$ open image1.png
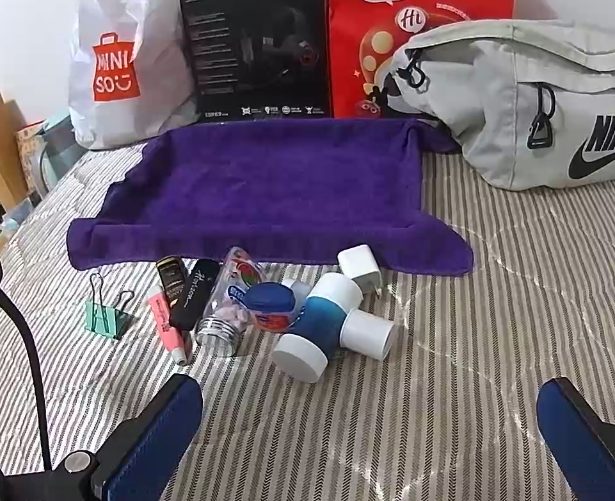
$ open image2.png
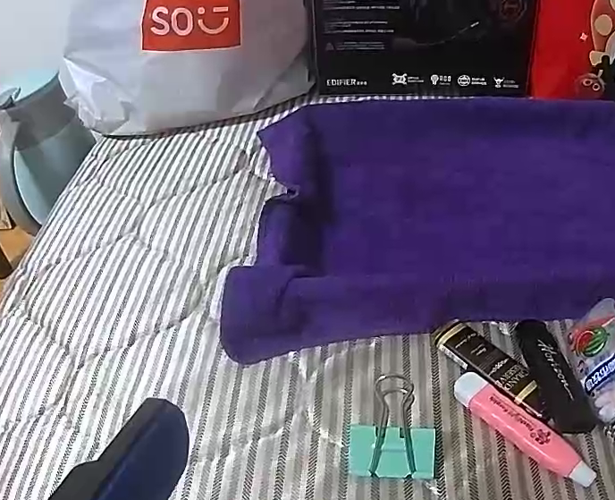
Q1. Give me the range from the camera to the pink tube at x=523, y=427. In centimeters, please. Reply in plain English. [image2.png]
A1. Roughly 24.6 centimetres from the viewpoint.

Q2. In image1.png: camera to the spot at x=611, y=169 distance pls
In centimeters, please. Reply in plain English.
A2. 35.0 centimetres.

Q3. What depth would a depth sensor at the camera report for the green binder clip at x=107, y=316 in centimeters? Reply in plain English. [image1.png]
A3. 31.3 centimetres.

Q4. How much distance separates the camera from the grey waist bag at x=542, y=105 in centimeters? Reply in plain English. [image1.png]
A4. About 31.1 centimetres.

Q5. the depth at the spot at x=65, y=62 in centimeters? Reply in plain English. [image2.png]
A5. About 49.7 centimetres.

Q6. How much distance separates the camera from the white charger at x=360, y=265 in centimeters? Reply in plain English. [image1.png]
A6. The depth is 30.0 centimetres.

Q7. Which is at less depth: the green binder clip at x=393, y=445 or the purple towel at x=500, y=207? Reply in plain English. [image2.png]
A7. The green binder clip is closer to the camera.

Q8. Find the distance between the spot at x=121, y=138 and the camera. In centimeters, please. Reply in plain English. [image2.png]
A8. About 53.0 centimetres.

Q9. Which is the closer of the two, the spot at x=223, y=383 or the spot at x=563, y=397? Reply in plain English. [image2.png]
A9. That's the spot at x=563, y=397.

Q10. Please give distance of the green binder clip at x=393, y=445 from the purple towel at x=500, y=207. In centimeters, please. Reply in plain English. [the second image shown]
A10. About 20.4 centimetres.

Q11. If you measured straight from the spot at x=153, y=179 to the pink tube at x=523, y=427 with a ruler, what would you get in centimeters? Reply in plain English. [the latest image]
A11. Estimated: 36.0 centimetres.

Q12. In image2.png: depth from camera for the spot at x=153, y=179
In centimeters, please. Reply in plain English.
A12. Somewhere near 46.8 centimetres.

